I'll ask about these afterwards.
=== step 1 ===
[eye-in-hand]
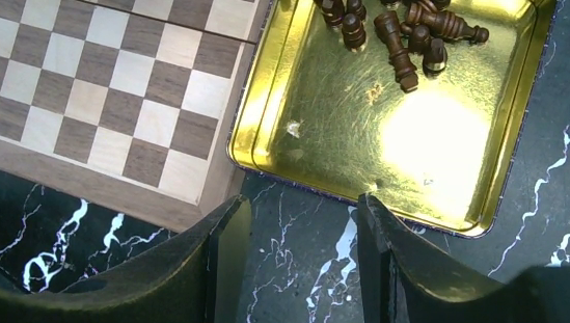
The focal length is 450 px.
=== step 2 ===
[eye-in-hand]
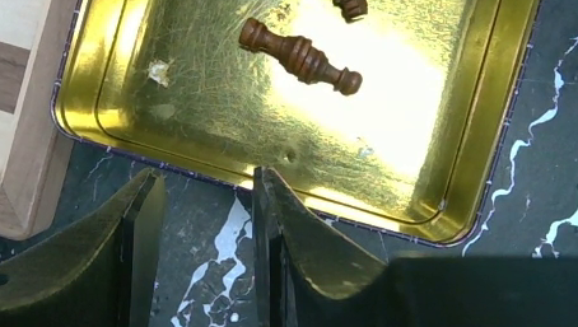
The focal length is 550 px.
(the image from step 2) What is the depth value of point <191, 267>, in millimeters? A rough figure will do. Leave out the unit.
270
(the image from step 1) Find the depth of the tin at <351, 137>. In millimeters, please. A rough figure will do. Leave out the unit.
321
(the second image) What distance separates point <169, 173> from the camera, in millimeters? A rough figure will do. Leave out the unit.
265
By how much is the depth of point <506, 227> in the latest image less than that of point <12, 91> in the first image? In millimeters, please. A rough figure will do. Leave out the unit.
101
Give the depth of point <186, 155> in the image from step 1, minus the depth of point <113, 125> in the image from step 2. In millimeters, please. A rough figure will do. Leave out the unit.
78
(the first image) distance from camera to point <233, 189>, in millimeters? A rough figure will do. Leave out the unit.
332
